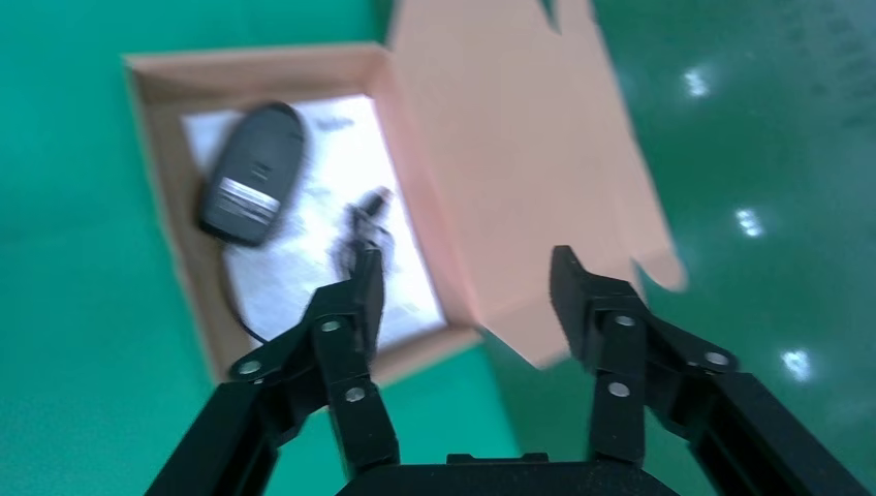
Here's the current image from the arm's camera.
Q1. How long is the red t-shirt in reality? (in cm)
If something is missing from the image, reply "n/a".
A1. n/a

